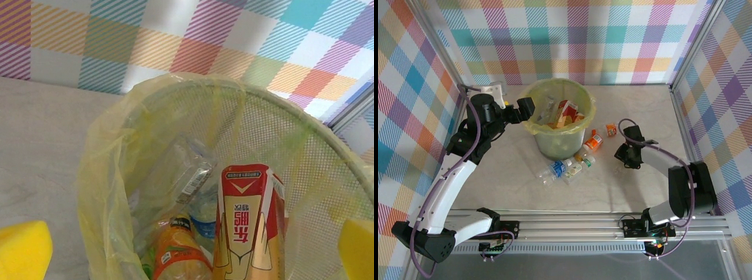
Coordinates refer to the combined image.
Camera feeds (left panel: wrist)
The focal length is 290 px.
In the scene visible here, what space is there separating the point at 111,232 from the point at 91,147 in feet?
0.203

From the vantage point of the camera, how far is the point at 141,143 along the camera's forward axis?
27.5cm

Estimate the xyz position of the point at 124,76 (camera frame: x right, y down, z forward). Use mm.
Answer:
(-130, -133, 600)

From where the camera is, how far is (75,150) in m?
0.505

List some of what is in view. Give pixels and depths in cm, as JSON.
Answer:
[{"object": "orange-labelled bottle", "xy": [175, 261], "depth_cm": 28.9}, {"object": "red-and-gold bottle", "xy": [249, 232], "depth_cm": 26.9}]

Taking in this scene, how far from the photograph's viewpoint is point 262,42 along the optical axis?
0.601 meters

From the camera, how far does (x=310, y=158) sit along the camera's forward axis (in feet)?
1.090

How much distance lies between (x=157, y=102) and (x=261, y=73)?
48.6 cm

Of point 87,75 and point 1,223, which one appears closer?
point 1,223

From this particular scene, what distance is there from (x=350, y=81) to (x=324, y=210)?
58.1 centimetres

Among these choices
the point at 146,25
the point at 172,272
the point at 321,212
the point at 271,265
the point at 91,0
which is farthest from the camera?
the point at 146,25

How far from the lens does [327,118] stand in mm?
894

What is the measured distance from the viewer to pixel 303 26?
0.586m

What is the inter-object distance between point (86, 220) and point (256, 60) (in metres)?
0.555

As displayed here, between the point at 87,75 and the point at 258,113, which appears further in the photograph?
the point at 87,75

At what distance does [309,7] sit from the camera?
552 millimetres

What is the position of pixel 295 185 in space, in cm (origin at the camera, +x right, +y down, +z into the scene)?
(13.4, 5.5, 35.4)

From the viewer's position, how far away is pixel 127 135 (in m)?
0.208
